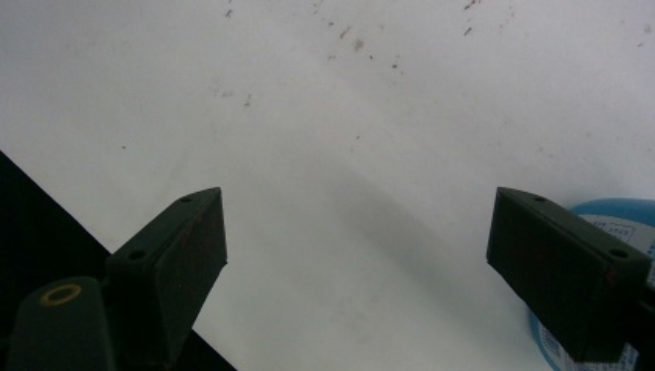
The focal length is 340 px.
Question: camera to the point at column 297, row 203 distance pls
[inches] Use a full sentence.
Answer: The camera sees the point at column 297, row 203 at a depth of 7.3 inches.

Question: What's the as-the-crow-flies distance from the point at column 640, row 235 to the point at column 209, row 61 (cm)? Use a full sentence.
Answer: The point at column 640, row 235 and the point at column 209, row 61 are 21.4 centimeters apart.

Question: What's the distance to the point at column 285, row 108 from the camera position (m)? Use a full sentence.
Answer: The depth of the point at column 285, row 108 is 0.186 meters.

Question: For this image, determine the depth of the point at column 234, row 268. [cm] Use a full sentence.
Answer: From where the picture was taken, the point at column 234, row 268 is about 19.1 centimeters away.

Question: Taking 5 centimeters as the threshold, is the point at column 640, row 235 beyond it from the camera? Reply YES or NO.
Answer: YES

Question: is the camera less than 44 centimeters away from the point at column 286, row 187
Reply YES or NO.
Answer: YES

